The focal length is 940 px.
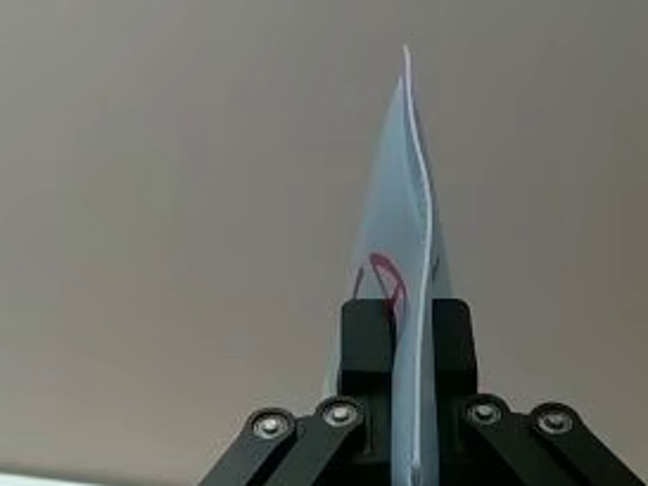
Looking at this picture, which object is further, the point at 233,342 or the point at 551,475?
the point at 233,342

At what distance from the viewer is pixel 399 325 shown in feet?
0.547

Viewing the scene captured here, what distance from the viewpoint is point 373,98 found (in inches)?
16.52

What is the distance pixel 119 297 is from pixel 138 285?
0.80 inches

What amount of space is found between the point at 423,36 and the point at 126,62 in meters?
0.155

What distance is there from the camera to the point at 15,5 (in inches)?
18.44

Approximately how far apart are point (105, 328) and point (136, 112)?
17.0 cm

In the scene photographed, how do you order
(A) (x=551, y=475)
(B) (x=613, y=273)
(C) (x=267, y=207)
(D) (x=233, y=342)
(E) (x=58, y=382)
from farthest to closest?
(E) (x=58, y=382) > (D) (x=233, y=342) > (C) (x=267, y=207) > (B) (x=613, y=273) > (A) (x=551, y=475)

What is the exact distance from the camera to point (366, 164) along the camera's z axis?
0.440 metres

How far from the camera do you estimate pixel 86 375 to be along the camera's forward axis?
630mm

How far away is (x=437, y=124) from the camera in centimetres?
41.4

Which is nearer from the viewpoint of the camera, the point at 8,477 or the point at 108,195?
the point at 108,195

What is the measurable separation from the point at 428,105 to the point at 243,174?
0.361ft

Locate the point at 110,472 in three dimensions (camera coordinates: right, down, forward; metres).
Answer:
(-0.156, 0.169, 0.697)

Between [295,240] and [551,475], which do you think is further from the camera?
[295,240]

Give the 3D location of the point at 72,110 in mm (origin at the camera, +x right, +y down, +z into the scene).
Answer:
(-131, -70, 492)

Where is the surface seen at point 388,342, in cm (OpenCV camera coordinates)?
(1.2, 1.8, 16.6)

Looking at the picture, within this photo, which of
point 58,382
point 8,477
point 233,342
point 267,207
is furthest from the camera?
point 8,477

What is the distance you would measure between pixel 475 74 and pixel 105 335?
0.313m

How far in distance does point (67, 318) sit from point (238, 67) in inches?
9.42

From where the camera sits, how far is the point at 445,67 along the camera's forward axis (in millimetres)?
399

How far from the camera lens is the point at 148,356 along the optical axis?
23.30 inches

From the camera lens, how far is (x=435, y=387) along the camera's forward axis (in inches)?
6.26
